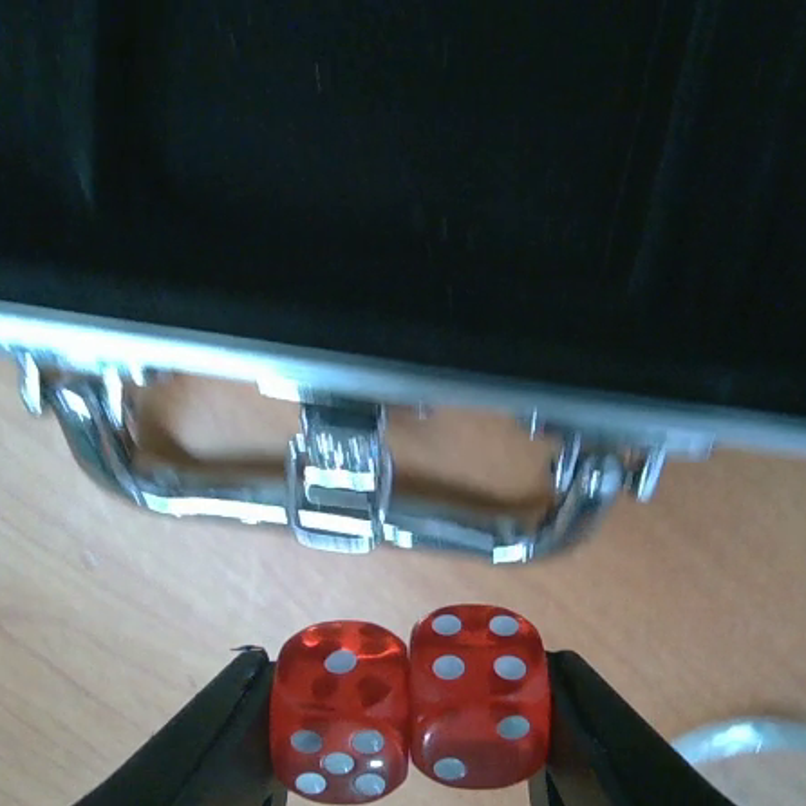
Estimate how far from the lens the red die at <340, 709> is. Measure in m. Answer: 0.080 metres, roughly.
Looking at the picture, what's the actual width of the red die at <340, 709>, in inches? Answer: My estimate is 0.6 inches.
